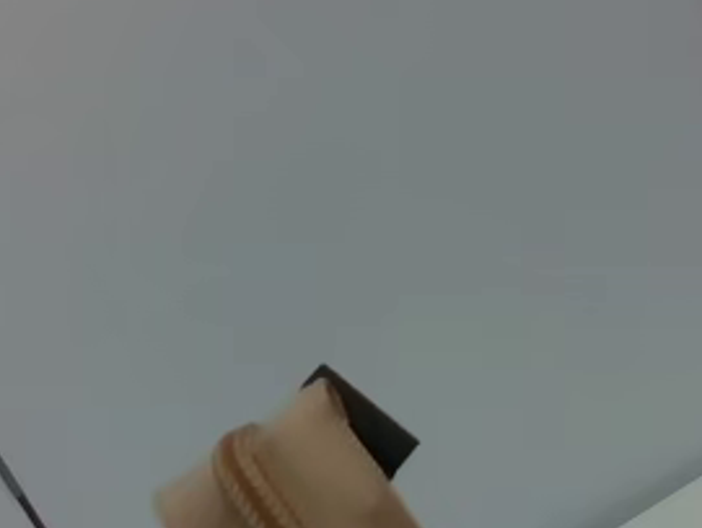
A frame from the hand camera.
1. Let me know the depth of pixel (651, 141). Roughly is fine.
77 centimeters
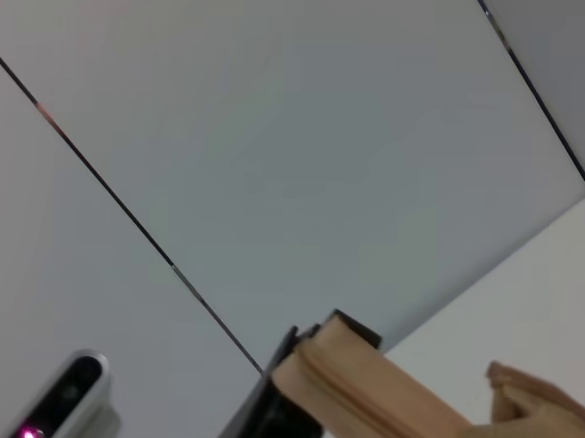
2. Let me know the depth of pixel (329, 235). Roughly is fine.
74 centimeters
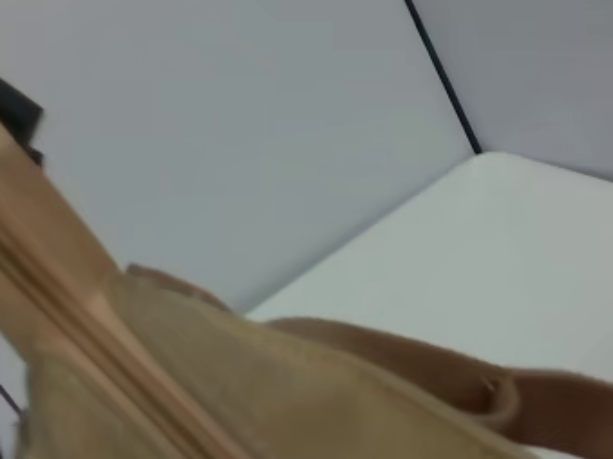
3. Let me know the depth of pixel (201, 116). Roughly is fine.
79 centimeters
